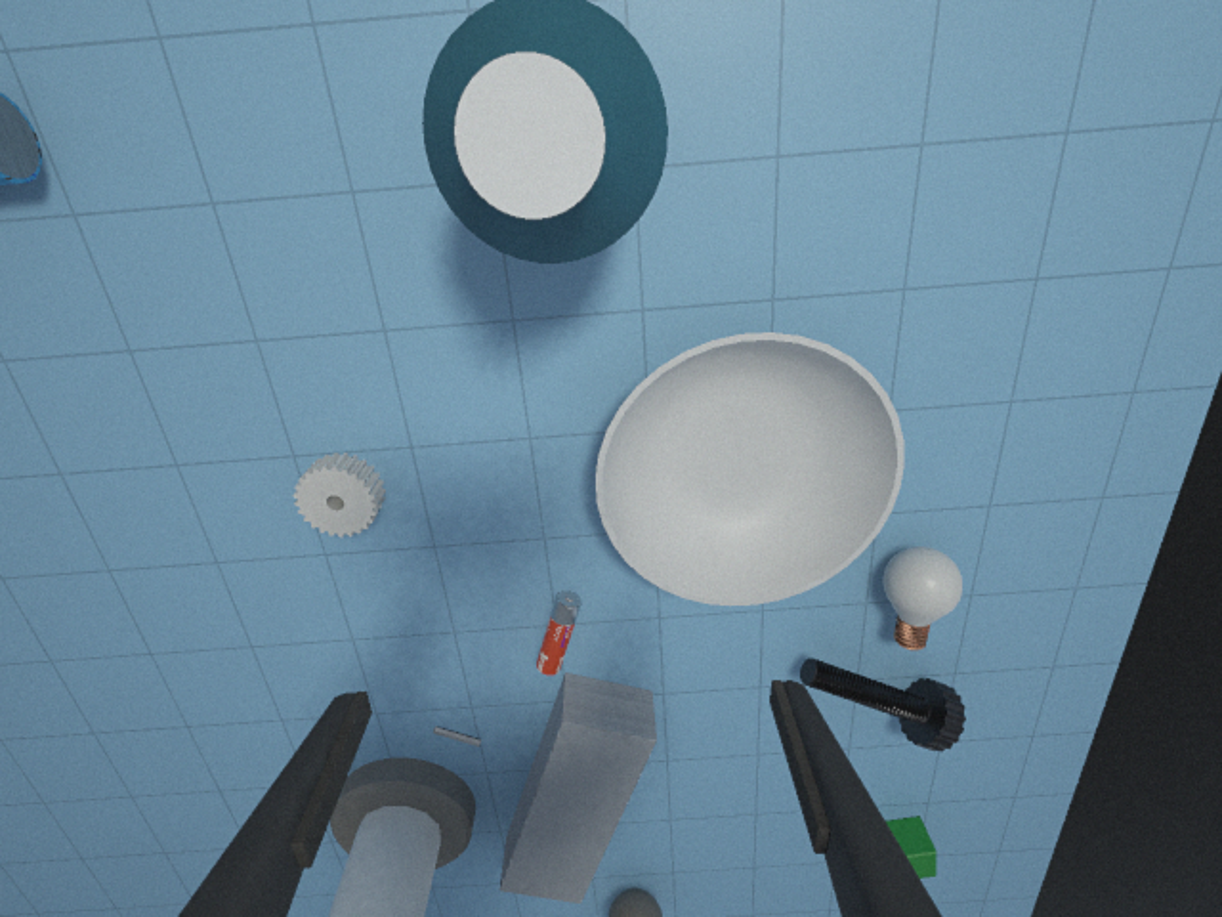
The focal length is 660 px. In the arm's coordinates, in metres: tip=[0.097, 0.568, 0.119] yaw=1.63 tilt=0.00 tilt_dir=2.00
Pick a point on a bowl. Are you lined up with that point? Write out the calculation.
Bowl: pixel (749, 469)
Spot straight below the gripper: (584, 399)
Error right in the picture ~ 0.080 m
Error up in the picture ~ -0.038 m
Picture right, in the arm's axes = (cos(yaw), sin(yaw)) = (cos(1.63), sin(1.63)) = (-0.059, 0.998)
Picture up, in the arm's axes = (-sin(yaw), cos(yaw)) = (-0.998, -0.059)
Move = error right * picture right + error up * picture up = 0.080 * (-0.059, 0.998) + (-0.038) * (-0.998, -0.059) = (0.033, 0.082) m
Goal = tip + move = (0.097, 0.568) + (0.033, 0.082) = (0.130, 0.650) m
Distance to move = sqrt(0.033**2 + 0.082**2) = 0.088 m
Lined up (within 0.02 m)? 0.088 >= 0.02, so no
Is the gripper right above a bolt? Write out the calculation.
Bolt: pixel (919, 709)
Spot straight below the gripper: (584, 399)
Error right in the picture ~ 0.183 m
Error up in the picture ~ -0.183 m
Picture right, in the arm's axes = (cos(yaw), sin(yaw)) = (cos(1.63), sin(1.63)) = (-0.059, 0.998)
Picture up, in the arm's axes = (-sin(yaw), cos(yaw)) = (-0.998, -0.059)
Move = error right * picture right + error up * picture up = 0.183 * (-0.059, 0.998) + (-0.183) * (-0.998, -0.059) = (0.172, 0.193) m
Goal = tip + move = (0.097, 0.568) + (0.172, 0.193) = (0.269, 0.761) m
Distance to move = sqrt(0.172**2 + 0.193**2) = 0.259 m
Lined up (within 0.02 m)? 0.259 >= 0.02, so no
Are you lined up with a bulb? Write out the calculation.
Bulb: pixel (921, 593)
Spot straight below the gripper: (584, 399)
Error right in the picture ~ 0.164 m
Error up in the picture ~ -0.093 m
Picture right, in the arm's axes = (cos(yaw), sin(yaw)) = (cos(1.63), sin(1.63)) = (-0.059, 0.998)
Picture up, in the arm's axes = (-sin(yaw), cos(yaw)) = (-0.998, -0.059)
Move = error right * picture right + error up * picture up = 0.164 * (-0.059, 0.998) + (-0.093) * (-0.998, -0.059) = (0.083, 0.169) m
Goal = tip + move = (0.097, 0.568) + (0.083, 0.169) = (0.180, 0.737) m
Distance to move = sqrt(0.083**2 + 0.169**2) = 0.188 m
Lined up (within 0.02 m)? 0.188 >= 0.02, so no
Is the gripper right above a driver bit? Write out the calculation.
Driver bit: pixel (457, 736)
Spot straight below the gripper: (584, 399)
Error right in the picture ~ -0.087 m
Error up in the picture ~ -0.219 m
Picture right, in the arm's axes = (cos(yaw), sin(yaw)) = (cos(1.63), sin(1.63)) = (-0.059, 0.998)
Picture up, in the arm's axes = (-sin(yaw), cos(yaw)) = (-0.998, -0.059)
Move = error right * picture right + error up * picture up = -0.087 * (-0.059, 0.998) + (-0.219) * (-0.998, -0.059) = (0.224, -0.074) m
Goal = tip + move = (0.097, 0.568) + (0.224, -0.074) = (0.321, 0.494) m
Distance to move = sqrt(0.224**2 + (-0.074)**2) = 0.236 m
Lined up (within 0.02 m)? 0.236 >= 0.02, so no
